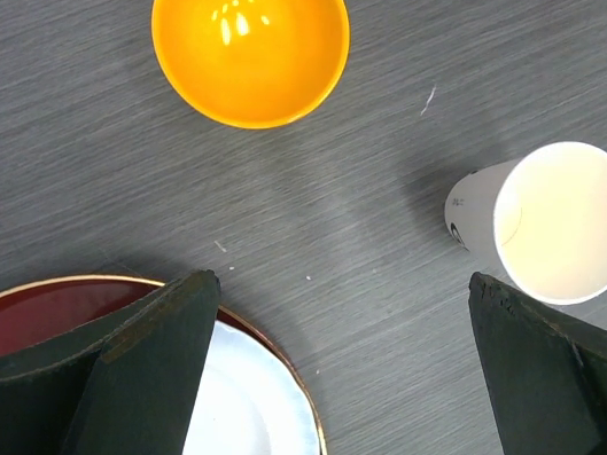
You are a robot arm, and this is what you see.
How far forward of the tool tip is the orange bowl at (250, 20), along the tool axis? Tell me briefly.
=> Looks like 0.208 metres.
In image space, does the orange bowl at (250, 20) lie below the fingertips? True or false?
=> False.
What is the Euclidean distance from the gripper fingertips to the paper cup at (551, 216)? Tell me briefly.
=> Roughly 0.208 metres.
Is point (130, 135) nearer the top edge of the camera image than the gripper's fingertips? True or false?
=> True.
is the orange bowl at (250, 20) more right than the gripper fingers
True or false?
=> false
